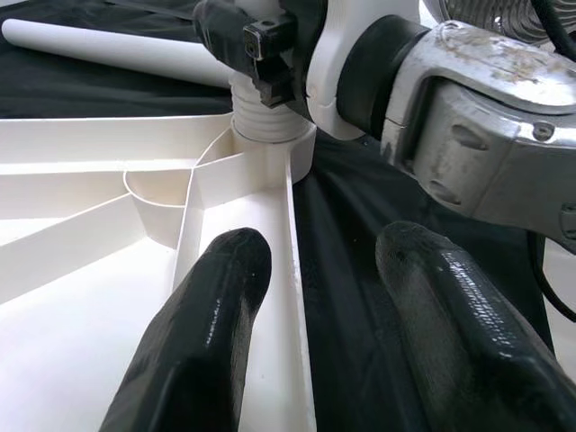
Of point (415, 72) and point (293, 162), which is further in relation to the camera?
point (293, 162)

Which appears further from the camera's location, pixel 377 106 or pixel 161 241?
pixel 161 241

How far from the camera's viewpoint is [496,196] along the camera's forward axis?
0.11 m

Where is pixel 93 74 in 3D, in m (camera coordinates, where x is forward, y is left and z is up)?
(0.364, 0.201, 0.143)

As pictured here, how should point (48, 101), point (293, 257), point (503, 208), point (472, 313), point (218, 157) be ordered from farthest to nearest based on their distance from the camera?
point (48, 101) > point (218, 157) > point (293, 257) > point (503, 208) > point (472, 313)

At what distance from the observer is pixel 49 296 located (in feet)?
0.62

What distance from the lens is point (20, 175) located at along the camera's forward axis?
0.22m

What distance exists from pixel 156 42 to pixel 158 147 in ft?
0.46

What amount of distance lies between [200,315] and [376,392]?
130mm

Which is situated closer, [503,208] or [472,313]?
[472,313]

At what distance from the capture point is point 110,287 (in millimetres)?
194

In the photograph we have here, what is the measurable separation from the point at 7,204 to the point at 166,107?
0.475 ft

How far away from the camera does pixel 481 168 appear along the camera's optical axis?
0.348 feet

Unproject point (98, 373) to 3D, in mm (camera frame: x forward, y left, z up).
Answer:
(161, 86, -70)

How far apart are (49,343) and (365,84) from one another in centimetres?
18.2

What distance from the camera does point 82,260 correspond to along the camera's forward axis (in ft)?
0.67

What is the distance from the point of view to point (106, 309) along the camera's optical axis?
18.4 centimetres

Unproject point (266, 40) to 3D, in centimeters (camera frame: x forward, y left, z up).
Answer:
(13.3, 0.9, 6.4)

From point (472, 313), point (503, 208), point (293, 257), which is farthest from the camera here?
point (293, 257)

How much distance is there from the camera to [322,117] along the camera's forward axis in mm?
144

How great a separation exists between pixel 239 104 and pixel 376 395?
17.1 centimetres

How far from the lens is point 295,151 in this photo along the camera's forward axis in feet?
0.77
